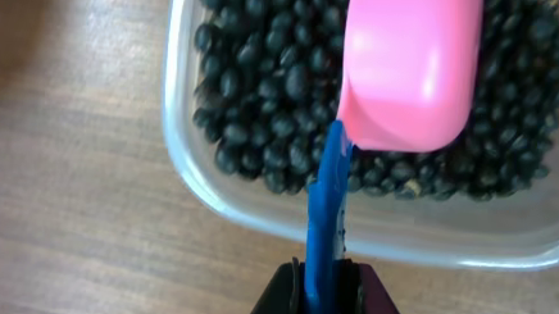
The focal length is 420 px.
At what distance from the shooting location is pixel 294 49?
0.144 m

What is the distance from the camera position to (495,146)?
163 mm

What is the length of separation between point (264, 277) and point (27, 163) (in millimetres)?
148

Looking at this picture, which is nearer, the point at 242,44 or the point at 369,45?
the point at 369,45

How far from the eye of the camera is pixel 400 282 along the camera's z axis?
0.215m

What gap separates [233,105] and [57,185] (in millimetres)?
151

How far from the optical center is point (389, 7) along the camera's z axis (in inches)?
4.79

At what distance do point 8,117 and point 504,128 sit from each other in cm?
25.8

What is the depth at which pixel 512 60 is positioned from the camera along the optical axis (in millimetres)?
156

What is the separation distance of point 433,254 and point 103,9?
202 mm

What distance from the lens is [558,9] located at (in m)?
0.177

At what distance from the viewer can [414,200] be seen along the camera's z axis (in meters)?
0.168

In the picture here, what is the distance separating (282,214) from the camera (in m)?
0.151

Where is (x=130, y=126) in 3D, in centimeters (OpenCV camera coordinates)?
(-7.9, -1.7, 23.3)

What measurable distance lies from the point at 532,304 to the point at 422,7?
17.0 centimetres

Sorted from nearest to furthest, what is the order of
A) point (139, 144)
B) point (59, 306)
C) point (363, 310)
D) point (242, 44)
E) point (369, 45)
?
point (363, 310) → point (369, 45) → point (242, 44) → point (139, 144) → point (59, 306)

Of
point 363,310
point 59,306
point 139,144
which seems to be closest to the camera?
point 363,310

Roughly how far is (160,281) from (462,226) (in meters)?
0.170

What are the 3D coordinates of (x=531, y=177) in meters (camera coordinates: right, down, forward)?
(0.103, 0.009, 0.159)

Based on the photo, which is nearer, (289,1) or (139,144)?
(289,1)

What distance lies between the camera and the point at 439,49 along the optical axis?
11.9 cm

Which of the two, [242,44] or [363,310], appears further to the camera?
[242,44]

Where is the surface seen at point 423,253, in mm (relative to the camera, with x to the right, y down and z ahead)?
(49, 33, 139)
